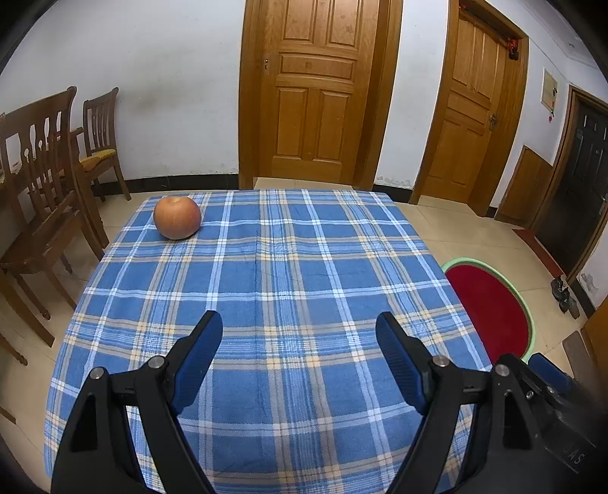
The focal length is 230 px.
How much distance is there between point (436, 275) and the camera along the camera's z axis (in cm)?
31.5

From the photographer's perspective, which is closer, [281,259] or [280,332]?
[280,332]

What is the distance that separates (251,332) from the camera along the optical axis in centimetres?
22.8

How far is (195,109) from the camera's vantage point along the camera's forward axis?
48.19 inches

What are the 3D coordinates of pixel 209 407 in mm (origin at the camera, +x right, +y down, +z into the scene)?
(-84, 143, 159)

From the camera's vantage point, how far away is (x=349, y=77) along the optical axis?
1.328 meters

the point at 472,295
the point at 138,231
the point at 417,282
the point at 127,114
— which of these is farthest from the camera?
the point at 127,114

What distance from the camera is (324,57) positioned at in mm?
1238

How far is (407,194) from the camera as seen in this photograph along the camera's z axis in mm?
1712

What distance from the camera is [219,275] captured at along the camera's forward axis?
28.5cm

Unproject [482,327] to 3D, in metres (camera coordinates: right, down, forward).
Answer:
(0.419, 0.186, 0.405)

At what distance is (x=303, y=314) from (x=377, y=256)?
15.1 cm

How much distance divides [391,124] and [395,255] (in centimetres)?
140.0

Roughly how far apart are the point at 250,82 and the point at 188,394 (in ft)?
5.193

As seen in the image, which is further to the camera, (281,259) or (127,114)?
(127,114)

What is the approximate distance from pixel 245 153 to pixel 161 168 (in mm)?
674

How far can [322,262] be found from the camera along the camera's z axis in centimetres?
32.0

